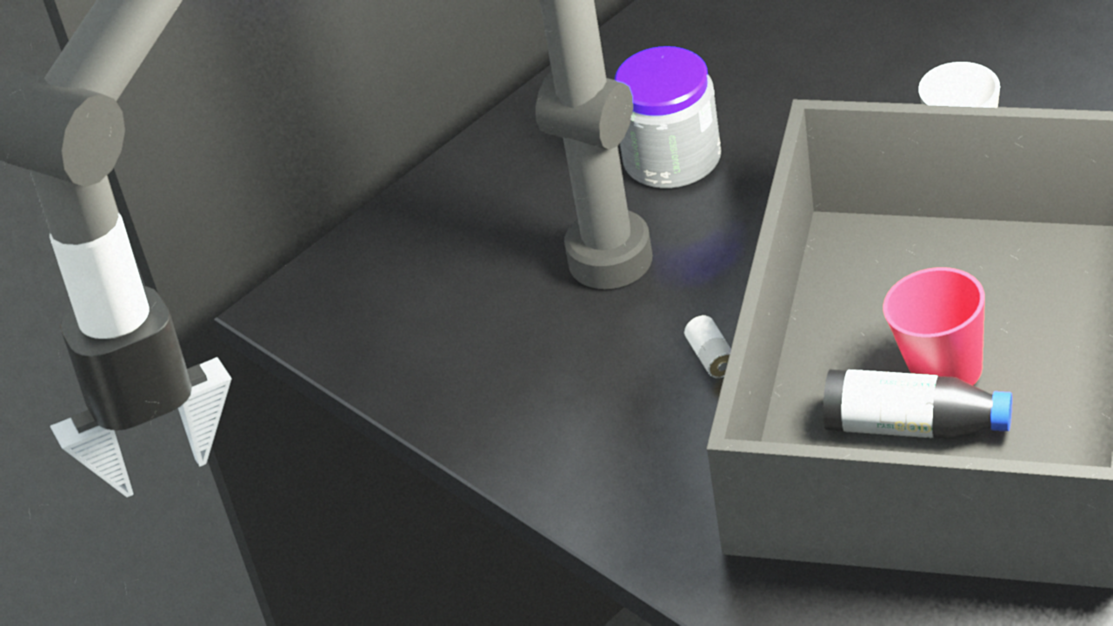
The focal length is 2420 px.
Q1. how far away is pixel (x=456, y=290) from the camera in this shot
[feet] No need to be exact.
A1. 7

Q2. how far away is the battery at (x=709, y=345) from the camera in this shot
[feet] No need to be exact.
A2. 7

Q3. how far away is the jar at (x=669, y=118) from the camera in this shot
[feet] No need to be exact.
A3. 7

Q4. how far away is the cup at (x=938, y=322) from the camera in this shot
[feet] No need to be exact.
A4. 6

